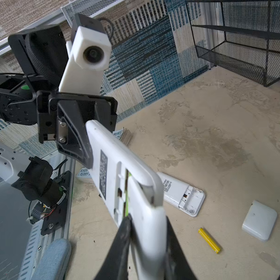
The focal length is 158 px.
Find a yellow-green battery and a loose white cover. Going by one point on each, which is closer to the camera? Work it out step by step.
Yellow-green battery: pixel (127, 207), depth ≈ 9.9 cm
Loose white cover: pixel (259, 220), depth ≈ 26.5 cm
Comparison: 9.9 < 26.5
Answer: yellow-green battery
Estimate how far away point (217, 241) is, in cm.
27.8
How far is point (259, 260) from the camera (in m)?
0.241
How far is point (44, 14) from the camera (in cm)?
51.0
